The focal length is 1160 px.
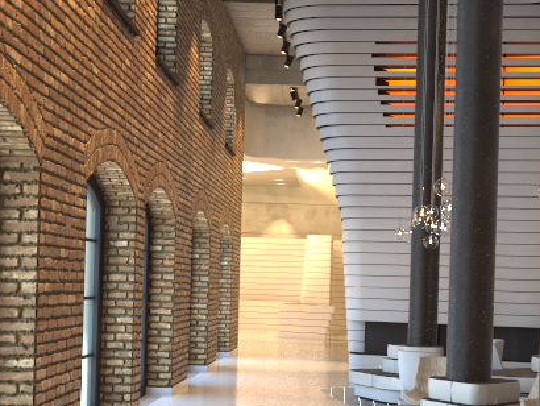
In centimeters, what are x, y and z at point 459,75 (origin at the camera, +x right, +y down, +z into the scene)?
(155, -103, 951)

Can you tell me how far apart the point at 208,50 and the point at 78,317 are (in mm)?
9684

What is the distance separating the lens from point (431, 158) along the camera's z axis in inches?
580

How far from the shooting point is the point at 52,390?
852cm

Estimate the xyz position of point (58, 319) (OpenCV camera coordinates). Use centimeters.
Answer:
(-156, 87, 869)

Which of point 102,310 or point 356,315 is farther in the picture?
point 356,315

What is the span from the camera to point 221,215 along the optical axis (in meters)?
20.3

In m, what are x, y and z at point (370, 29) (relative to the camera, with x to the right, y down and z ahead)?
(1.57, -2.66, 18.13)

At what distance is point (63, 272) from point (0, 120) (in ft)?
5.35

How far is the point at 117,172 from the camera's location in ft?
37.0

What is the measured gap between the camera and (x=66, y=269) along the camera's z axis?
8962mm

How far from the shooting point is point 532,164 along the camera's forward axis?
1739cm

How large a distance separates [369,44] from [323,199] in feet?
68.5

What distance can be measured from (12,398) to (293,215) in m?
30.9

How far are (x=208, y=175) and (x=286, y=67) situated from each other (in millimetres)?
6671

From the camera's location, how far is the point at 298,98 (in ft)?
97.2

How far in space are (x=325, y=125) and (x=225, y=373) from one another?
4.23 m

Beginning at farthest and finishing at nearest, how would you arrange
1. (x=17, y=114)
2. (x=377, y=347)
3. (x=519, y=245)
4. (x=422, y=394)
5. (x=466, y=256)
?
(x=377, y=347)
(x=519, y=245)
(x=422, y=394)
(x=466, y=256)
(x=17, y=114)

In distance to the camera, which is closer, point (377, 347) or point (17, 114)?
point (17, 114)

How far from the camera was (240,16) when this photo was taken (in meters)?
20.9

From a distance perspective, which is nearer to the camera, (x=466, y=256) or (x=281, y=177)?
(x=466, y=256)

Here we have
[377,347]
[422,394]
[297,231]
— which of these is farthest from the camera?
[297,231]

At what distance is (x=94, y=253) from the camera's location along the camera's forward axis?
38.4 ft
